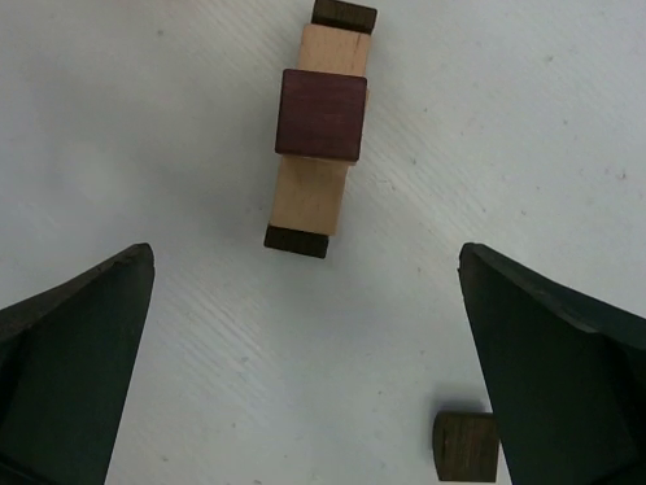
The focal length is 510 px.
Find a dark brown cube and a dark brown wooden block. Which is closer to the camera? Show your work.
Dark brown cube: at (322, 105), depth ≈ 17.8 cm
Dark brown wooden block: at (331, 12), depth ≈ 23.3 cm
Comparison: 17.8 < 23.3
Answer: dark brown cube
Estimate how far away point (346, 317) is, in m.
0.261
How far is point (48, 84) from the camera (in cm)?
24.5
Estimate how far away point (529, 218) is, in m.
0.262
